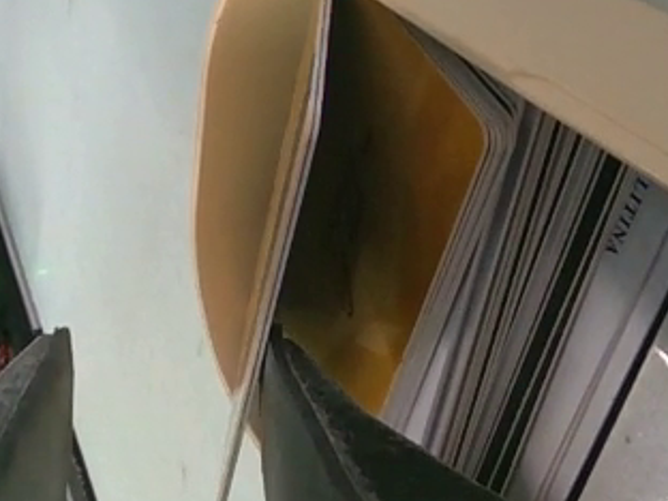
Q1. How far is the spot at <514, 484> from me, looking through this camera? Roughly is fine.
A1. 17 centimetres

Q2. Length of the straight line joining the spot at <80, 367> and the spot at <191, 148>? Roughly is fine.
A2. 24 centimetres

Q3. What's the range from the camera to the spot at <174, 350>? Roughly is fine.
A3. 36 centimetres

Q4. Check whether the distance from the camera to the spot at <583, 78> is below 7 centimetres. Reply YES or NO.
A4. NO

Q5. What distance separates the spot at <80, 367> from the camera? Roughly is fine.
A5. 50 centimetres

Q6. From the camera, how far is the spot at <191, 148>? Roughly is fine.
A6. 31 centimetres

